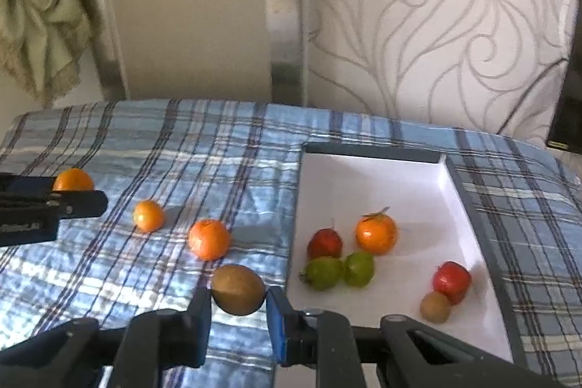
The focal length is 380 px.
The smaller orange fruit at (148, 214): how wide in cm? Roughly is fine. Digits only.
3
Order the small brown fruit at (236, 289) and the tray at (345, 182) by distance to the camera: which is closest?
small brown fruit
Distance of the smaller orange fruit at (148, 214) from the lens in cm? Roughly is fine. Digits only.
37
